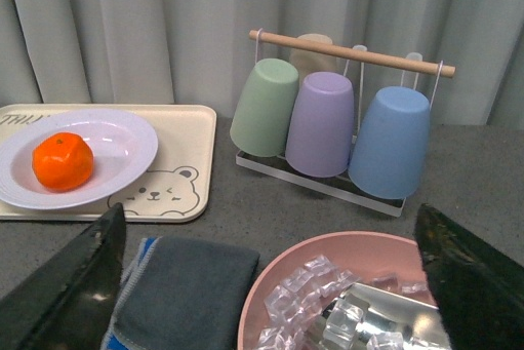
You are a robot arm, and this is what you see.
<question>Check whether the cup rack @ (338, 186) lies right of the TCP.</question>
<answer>Yes.</answer>
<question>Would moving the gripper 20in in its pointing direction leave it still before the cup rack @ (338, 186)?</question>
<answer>No.</answer>
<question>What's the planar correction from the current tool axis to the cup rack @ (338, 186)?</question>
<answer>Right 5.1in, down 10.3in.</answer>
